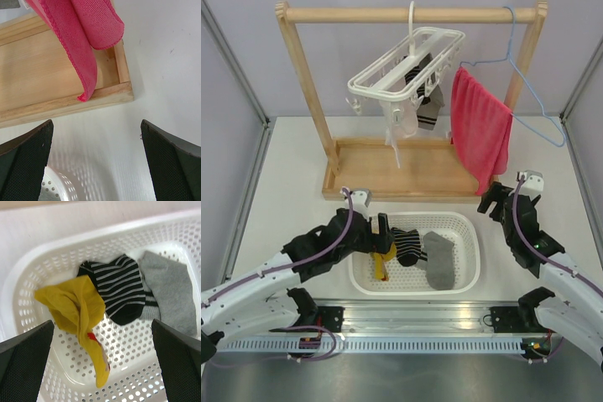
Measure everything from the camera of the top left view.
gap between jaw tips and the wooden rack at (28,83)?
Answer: 0.267 metres
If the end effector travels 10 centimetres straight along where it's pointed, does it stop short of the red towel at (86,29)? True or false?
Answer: false
